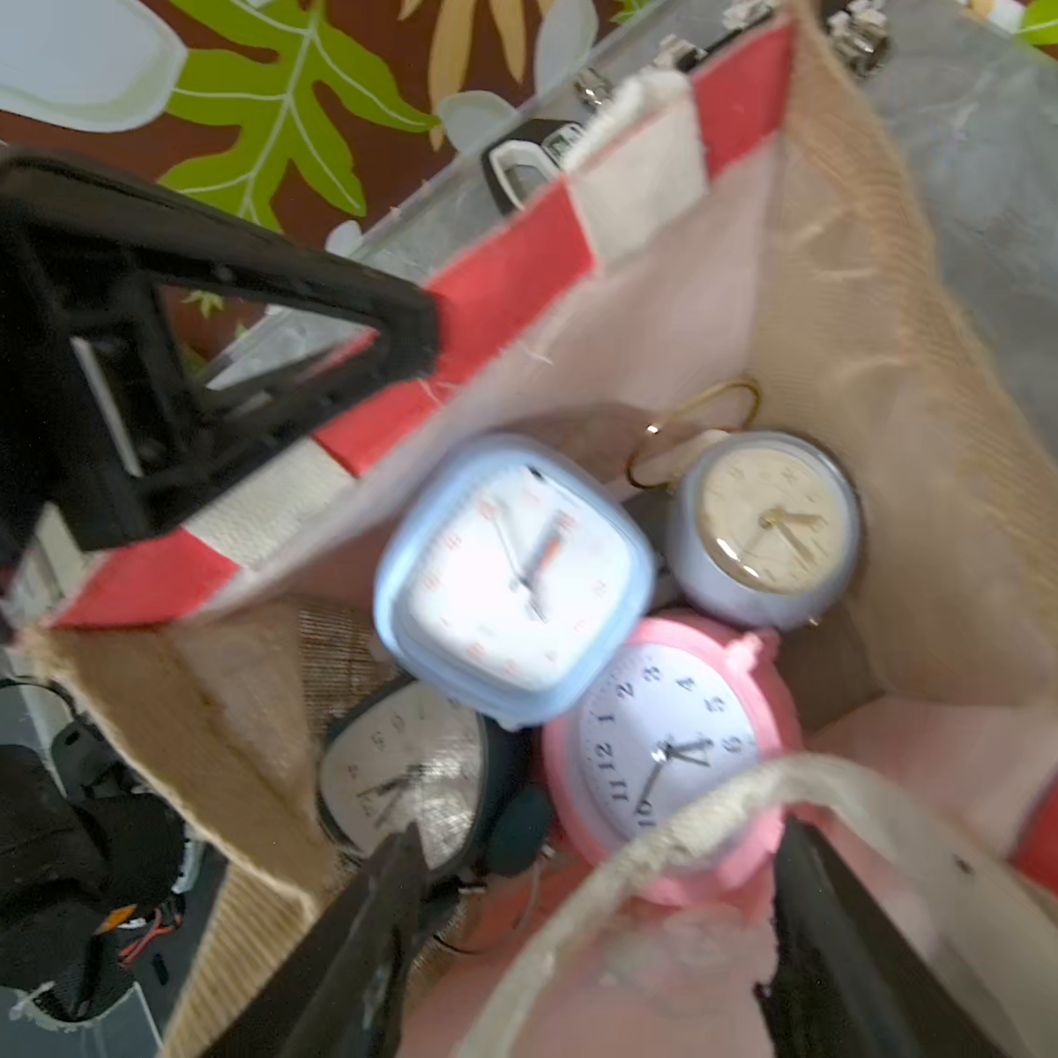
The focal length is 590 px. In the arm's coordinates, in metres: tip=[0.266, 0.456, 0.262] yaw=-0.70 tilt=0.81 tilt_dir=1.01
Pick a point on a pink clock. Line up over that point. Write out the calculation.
Pink clock: pixel (668, 733)
Going straight down, the gripper lands at: (640, 792)
Error right in the picture ≈ 0.013 m
Error up in the picture ≈ 0.022 m
Picture right, in the arm's axes = (cos(yaw), sin(yaw)) = (cos(-0.70), sin(-0.70)) = (0.765, -0.644)
Picture up, in the arm's axes = (-sin(yaw), cos(yaw)) = (0.644, 0.765)
Move = error right · picture right + error up · picture up = 0.013 · (0.765, -0.644) + 0.022 · (0.644, 0.765) = (0.024, 0.008) m
New position = tip + move = (0.266, 0.456) + (0.024, 0.008) = (0.290, 0.464) m
Length of the move = √(0.024² + 0.008²) = 0.025 m
Lined up to begin with (within 0.02 m)? 0.025 ≥ 0.02, so no
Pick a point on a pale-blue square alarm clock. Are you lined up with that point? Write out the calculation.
Pale-blue square alarm clock: pixel (515, 576)
Going straight down, the gripper lands at: (640, 792)
Error right in the picture ≈ -0.041 m
Error up in the picture ≈ 0.072 m
Picture right, in the arm's axes = (cos(yaw), sin(yaw)) = (cos(-0.70), sin(-0.70)) = (0.765, -0.644)
Picture up, in the arm's axes = (-sin(yaw), cos(yaw)) = (0.644, 0.765)
Move = error right · picture right + error up · picture up = -0.041 · (0.765, -0.644) + 0.072 · (0.644, 0.765) = (0.015, 0.081) m
New position = tip + move = (0.266, 0.456) + (0.015, 0.081) = (0.281, 0.537) m
Length of the move = √(0.015² + 0.081²) = 0.082 m
Lined up (within 0.02 m)? 0.082 ≥ 0.02, so no
